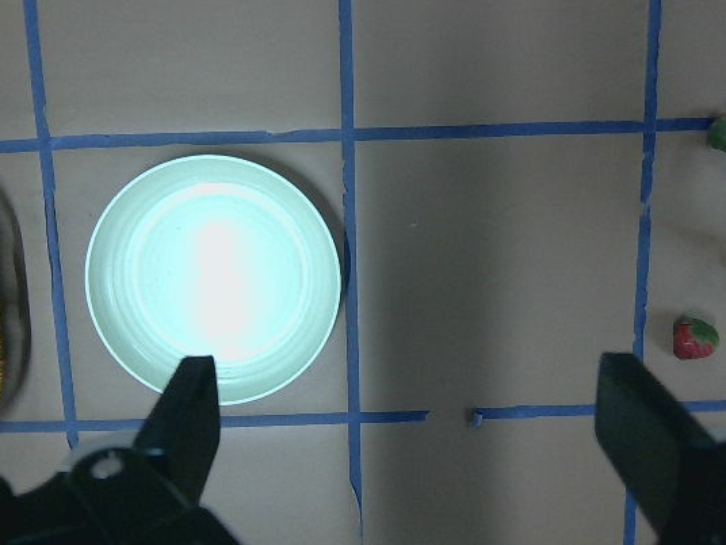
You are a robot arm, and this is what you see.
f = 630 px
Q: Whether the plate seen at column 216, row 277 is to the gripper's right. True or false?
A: false
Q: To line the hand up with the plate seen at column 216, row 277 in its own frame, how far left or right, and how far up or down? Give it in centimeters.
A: 13.4 cm left, 7.7 cm down
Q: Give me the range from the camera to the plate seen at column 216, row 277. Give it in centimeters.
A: 50.4 cm
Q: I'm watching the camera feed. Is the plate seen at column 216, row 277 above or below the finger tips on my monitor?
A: above
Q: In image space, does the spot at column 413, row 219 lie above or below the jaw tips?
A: above
